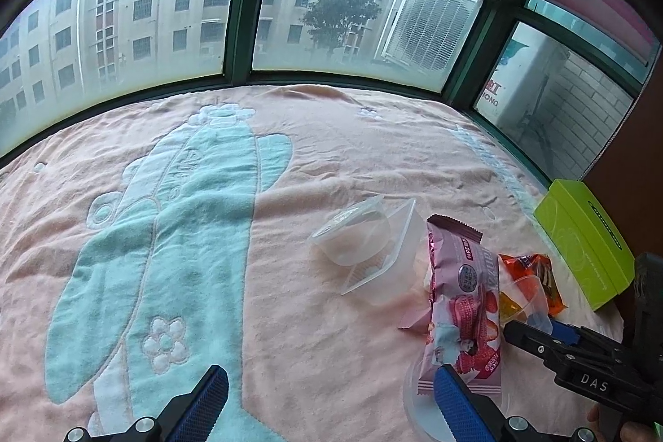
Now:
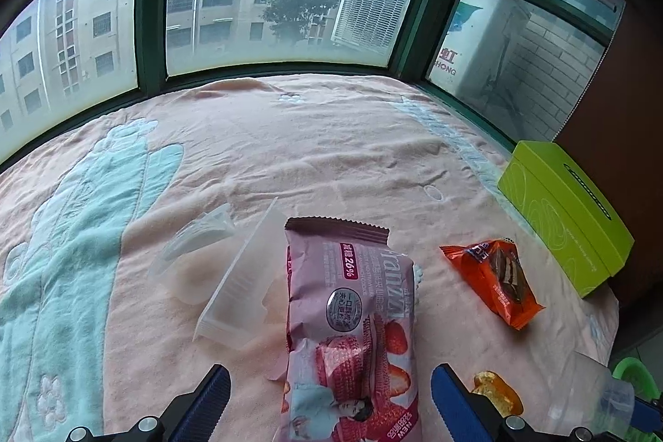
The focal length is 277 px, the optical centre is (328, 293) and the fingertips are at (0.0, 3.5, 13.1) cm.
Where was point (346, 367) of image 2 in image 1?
[468, 315]
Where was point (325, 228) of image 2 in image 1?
[449, 226]
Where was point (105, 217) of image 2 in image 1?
[225, 183]
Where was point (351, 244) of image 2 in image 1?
[465, 239]
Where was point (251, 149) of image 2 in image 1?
[353, 153]
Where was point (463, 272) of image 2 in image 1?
[513, 275]
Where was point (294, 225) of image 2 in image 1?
[434, 220]
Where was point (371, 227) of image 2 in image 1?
[473, 230]
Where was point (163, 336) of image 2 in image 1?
[308, 289]
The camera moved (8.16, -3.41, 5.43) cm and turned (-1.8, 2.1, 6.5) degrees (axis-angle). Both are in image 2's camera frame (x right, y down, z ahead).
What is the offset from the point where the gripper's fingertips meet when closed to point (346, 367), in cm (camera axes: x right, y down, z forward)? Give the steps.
Match in image 1: (468, 315)
Lens distortion: too large to triangulate
Estimated depth ≈ 12.1 cm
Right of the camera = (x − centre x) × depth / focal length = (346 − 328) × 12.1 / 277 = 0.8 cm
Down from the camera = (y − centre y) × depth / focal length = (367 − 293) × 12.1 / 277 = 3.2 cm
Offset = (right, down, depth) − fingertips = (0.8, 3.2, 12.1) − (0.0, 3.5, 13.1) = (0.8, -0.3, -1.0) cm
Would the fingertips close on that exact spot? yes
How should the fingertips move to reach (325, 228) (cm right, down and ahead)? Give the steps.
Match in image 1: (449, 226)
Lens distortion: too large to triangulate
Estimated depth ≈ 14.0 cm
Right of the camera = (x − centre x) × depth / focal length = (325 − 328) × 14.0 / 277 = -0.2 cm
Down from the camera = (y − centre y) × depth / focal length = (228 − 293) × 14.0 / 277 = -3.3 cm
Offset = (right, down, depth) − fingertips = (-0.2, -3.3, 14.0) − (0.0, 3.5, 13.1) = (-0.2, -6.8, 0.9) cm
Would the fingertips close on that exact spot? no
